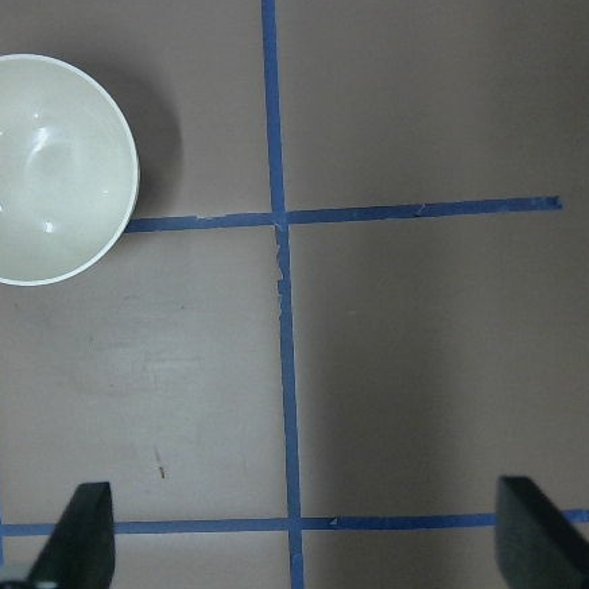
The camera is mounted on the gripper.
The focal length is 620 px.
The arm brings its fingertips to the bowl at (x=27, y=171) by translating the gripper 18.2 centimetres left, 9.7 centimetres up and 32.4 centimetres forward.
